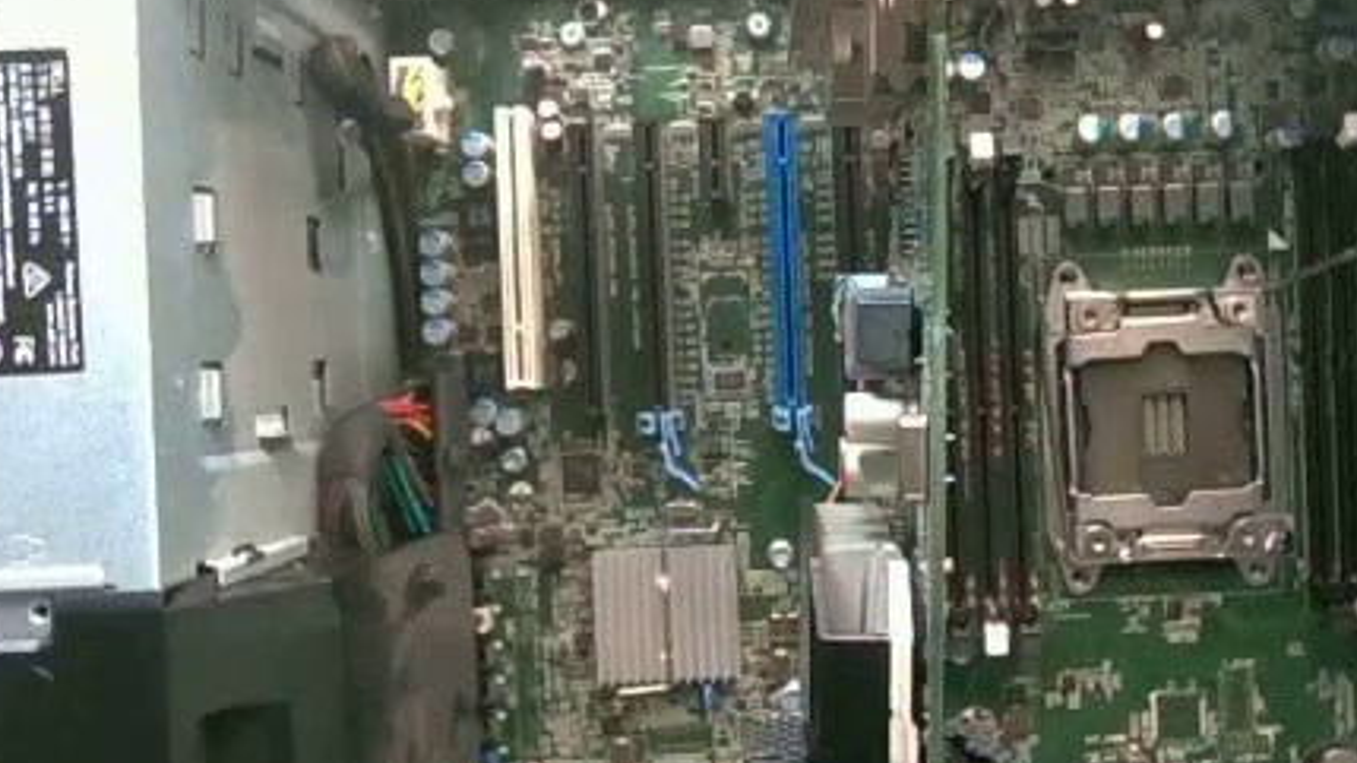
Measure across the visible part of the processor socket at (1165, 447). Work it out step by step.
True span ≈ 8.4 cm
Edges: (1160, 289), (1170, 561)
Span in pixels = √((1170 - 1160)² + (561 - 289)²) = 272 px
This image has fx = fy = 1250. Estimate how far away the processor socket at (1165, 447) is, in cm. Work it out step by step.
Distance from the camera = focal length · true span / span in pixels = 1250 · 8.4 / 272 = 38.6 cm
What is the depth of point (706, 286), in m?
0.39
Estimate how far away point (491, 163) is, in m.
0.39
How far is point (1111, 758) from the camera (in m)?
0.39
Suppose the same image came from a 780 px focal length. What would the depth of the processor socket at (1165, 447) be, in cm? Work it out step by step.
Distance from the camera = focal length · true span / span in pixels = 780 · 8.4 / 272 = 24.1 cm
